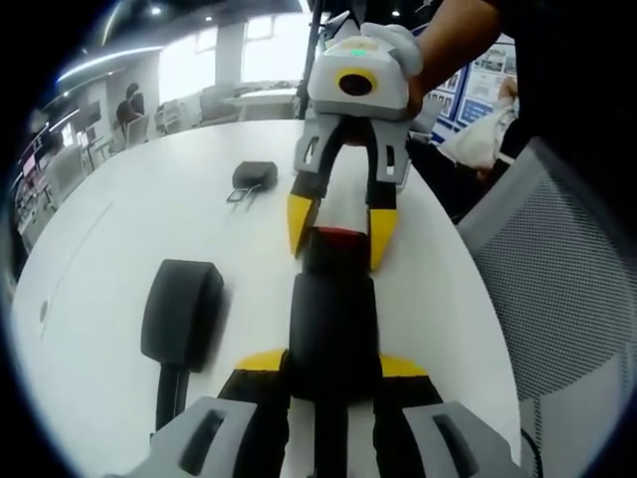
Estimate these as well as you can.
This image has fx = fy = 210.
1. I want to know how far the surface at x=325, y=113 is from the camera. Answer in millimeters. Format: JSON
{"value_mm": 158}
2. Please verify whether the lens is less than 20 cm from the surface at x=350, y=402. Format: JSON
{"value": true}
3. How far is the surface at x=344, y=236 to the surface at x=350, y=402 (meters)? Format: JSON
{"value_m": 0.119}
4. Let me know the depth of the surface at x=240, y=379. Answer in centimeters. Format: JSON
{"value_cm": 7.4}
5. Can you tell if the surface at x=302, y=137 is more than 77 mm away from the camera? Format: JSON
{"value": true}
